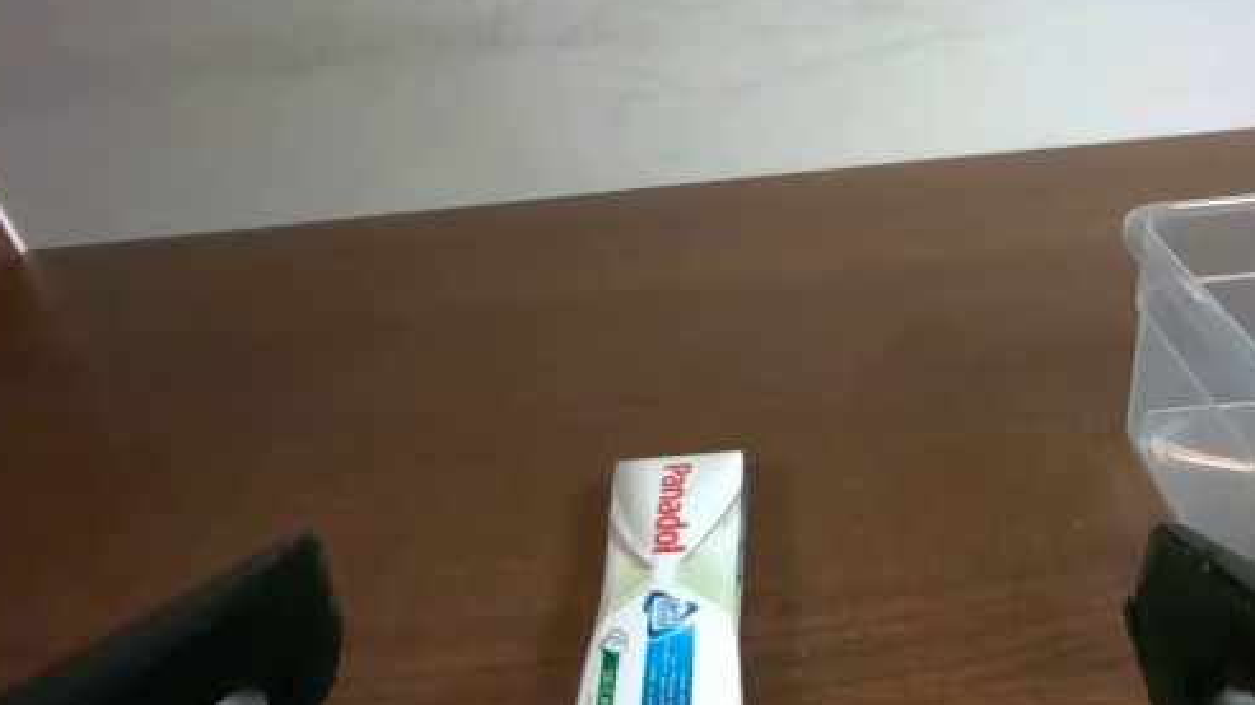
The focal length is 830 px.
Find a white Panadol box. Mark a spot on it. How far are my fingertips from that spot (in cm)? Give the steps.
Where the fingertips would meet: at (734, 574), depth ~ 9.5 cm
White Panadol box: at (658, 691), depth ~ 23.3 cm
Ahead = object depth - fingertip depth = 23.3 - 9.5 = 13.8 cm
Right of the fingertips ~ -2.3 cm
Down from the fingertips ~ 8.2 cm
Total distance = sqrt(ahead**2 + right**2 + down**2) = sqrt(13.8**2 + (-2.3)**2 + 8.2**2) = 16.2 cm
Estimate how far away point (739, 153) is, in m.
0.619
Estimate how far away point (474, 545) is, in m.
0.332
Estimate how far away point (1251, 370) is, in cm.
23.2
